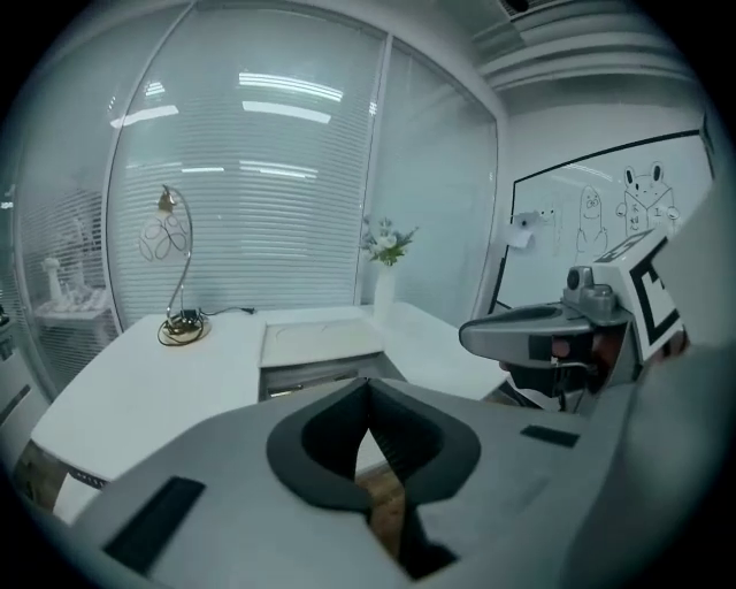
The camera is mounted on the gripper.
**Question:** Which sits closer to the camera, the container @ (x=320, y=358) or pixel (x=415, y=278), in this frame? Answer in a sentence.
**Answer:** Of pixel (x=415, y=278) and the container @ (x=320, y=358), the one nearer the lens is the container @ (x=320, y=358).

